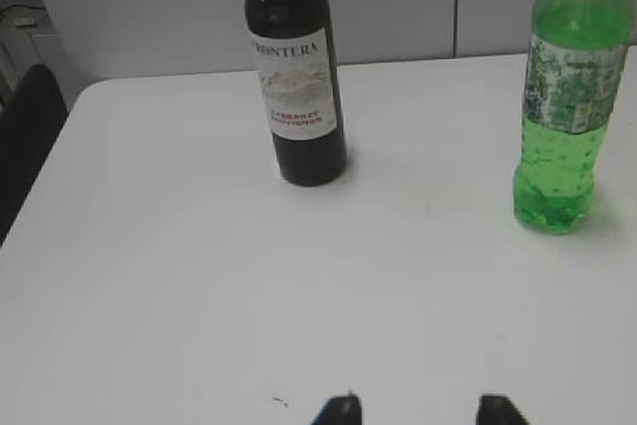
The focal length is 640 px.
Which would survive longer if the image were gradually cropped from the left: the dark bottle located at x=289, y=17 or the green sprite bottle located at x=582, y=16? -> The green sprite bottle
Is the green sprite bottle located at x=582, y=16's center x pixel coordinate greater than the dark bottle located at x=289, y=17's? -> Yes
